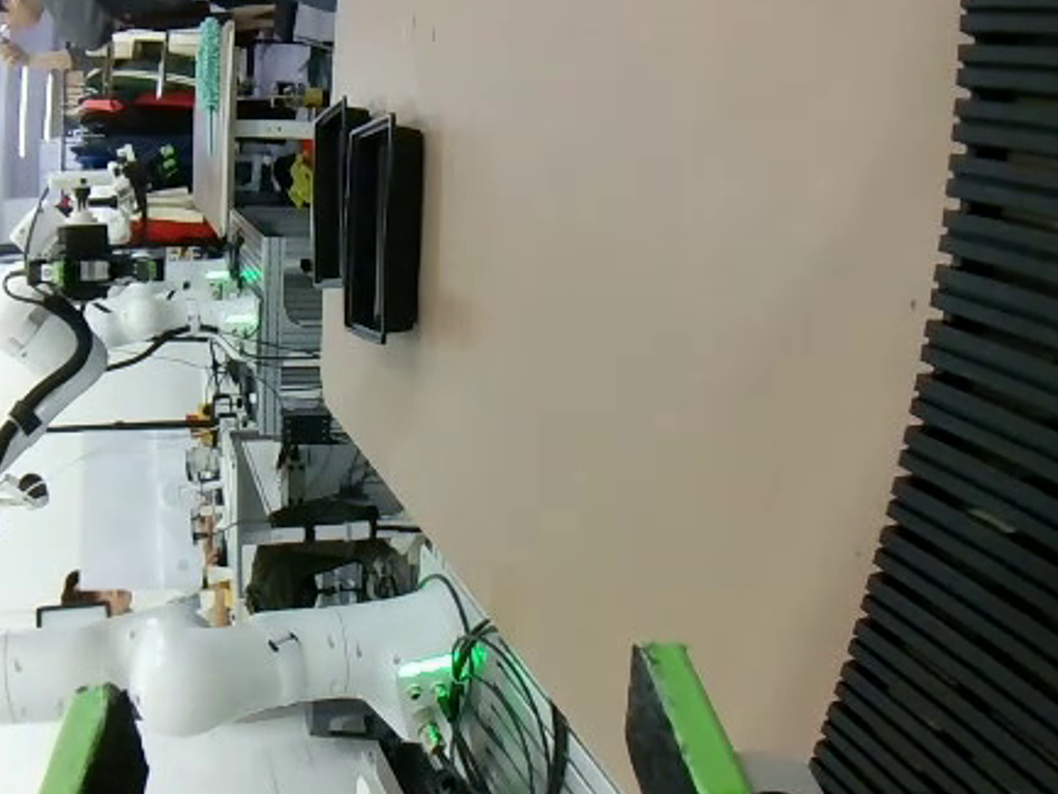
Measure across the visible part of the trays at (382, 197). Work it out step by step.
Physical size ≈ 18.5 cm
Endpoints: (376, 338), (386, 121)
Size in pixels = √((386 - 376)² + (338 - 121)²) = 217 px
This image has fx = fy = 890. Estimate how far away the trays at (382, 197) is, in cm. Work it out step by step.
Distance from the camera = focal length × physical size / size in pixels = 890 × 18.5 / 217 = 75.9 cm
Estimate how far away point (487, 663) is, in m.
0.970
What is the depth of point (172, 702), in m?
0.908
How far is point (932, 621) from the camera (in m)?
0.224
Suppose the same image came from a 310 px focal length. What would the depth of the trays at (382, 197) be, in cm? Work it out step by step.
Distance from the camera = focal length × physical size / size in pixels = 310 × 18.5 / 217 = 26.4 cm
